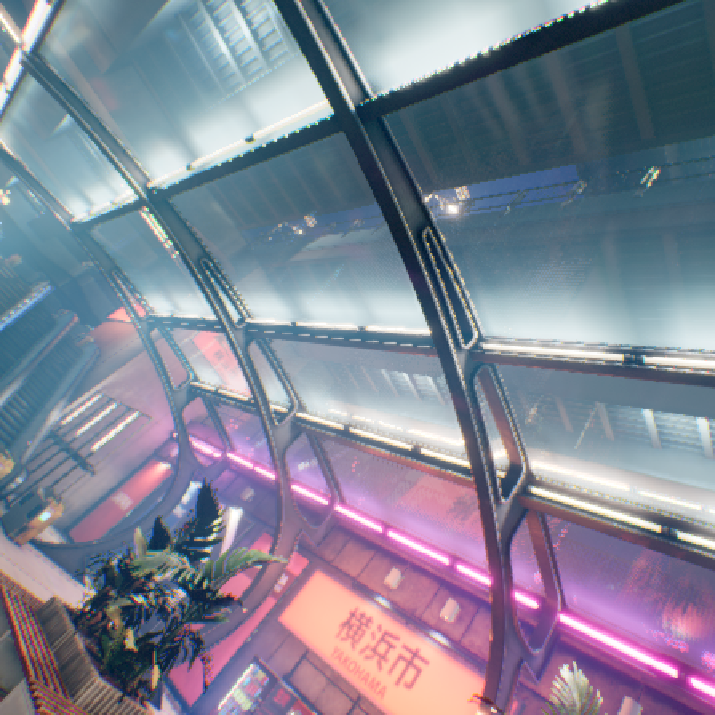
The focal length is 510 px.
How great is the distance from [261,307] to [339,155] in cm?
1195

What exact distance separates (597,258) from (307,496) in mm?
11616

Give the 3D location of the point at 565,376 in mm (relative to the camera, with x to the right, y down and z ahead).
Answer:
(7143, 641, 16814)

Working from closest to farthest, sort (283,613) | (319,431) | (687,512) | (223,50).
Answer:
(319,431) < (283,613) < (687,512) < (223,50)

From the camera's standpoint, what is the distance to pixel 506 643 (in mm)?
8697

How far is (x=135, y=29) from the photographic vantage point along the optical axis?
20.3m

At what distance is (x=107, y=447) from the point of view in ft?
83.5

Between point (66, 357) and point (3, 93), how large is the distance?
17.6 metres

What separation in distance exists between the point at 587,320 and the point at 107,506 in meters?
21.6

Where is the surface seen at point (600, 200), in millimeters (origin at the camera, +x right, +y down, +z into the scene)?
(7913, -5093, 15627)

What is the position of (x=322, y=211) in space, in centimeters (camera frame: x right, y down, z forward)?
(-143, -643, 2253)

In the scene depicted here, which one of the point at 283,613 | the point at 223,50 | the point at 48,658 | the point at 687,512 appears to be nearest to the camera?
the point at 48,658

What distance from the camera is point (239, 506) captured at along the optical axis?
19580mm

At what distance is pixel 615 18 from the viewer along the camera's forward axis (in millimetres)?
3478

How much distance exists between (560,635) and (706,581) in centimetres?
2501

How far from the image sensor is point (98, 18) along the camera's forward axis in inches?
845

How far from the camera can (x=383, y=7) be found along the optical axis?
41.0 ft

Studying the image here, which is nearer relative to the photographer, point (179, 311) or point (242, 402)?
point (242, 402)

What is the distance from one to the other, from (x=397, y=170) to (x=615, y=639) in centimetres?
883

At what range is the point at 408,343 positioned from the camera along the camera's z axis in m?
8.65

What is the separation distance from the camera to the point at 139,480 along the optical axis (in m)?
24.7

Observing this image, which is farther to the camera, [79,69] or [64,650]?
[79,69]

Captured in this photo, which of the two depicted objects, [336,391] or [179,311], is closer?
[179,311]
